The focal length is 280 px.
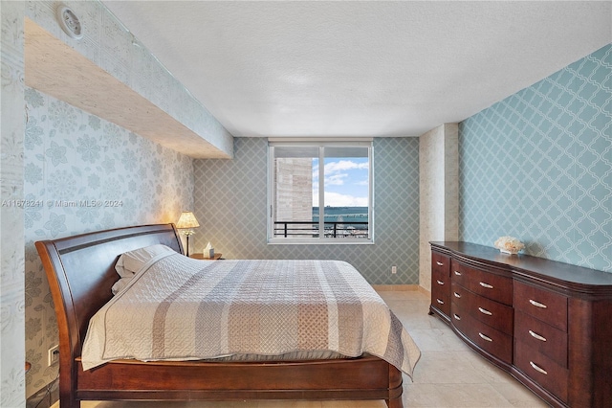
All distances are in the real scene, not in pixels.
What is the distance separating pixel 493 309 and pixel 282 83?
8.74ft

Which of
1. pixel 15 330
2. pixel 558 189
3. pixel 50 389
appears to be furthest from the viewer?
pixel 558 189

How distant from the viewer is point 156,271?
2.22 metres

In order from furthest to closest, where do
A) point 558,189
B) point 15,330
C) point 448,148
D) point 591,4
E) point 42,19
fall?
point 448,148 → point 558,189 → point 591,4 → point 42,19 → point 15,330

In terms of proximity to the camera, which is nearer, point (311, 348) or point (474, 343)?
point (311, 348)

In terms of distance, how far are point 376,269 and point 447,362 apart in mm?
2046

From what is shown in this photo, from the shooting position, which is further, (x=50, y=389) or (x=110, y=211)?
(x=110, y=211)

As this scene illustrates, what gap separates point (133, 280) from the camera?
2.08 metres

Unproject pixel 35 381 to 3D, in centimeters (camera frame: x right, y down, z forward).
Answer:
(-173, 114, 177)

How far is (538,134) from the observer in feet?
8.09

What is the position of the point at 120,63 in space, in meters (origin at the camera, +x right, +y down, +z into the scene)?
(-1.12, -0.85, 1.67)

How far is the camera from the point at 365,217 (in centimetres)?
477

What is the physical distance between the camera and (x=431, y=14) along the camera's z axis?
1593 millimetres

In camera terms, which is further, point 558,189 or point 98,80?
point 558,189

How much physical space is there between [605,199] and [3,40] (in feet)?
10.7

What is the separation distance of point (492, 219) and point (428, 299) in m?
1.59

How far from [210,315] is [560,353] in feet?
7.47

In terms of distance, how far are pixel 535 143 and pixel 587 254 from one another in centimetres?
102

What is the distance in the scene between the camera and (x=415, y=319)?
3365 mm

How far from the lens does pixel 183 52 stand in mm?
1959

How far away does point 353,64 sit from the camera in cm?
212

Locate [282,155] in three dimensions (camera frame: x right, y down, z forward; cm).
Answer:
(-40, -82, 469)

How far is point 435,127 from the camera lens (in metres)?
3.95
